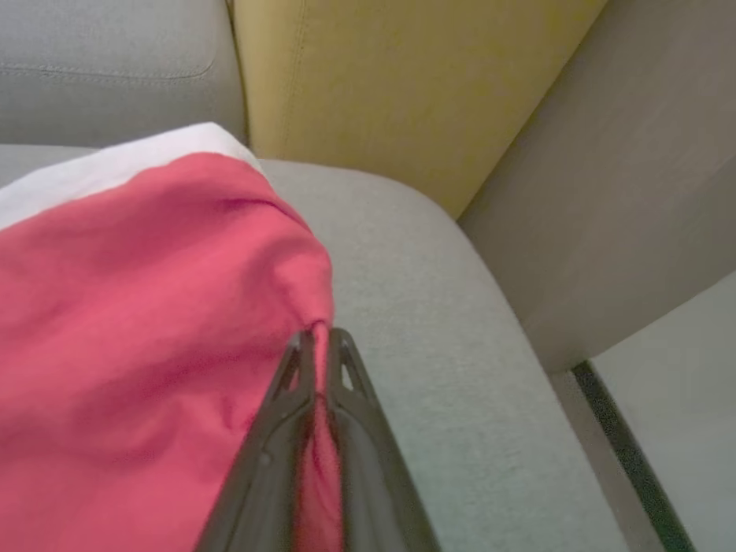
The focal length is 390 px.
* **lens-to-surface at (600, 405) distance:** 69.5cm
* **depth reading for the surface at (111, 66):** 37.1cm
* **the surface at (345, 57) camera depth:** 35.6cm
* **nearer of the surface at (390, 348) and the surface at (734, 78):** the surface at (390, 348)
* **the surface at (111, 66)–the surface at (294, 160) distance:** 20.4cm
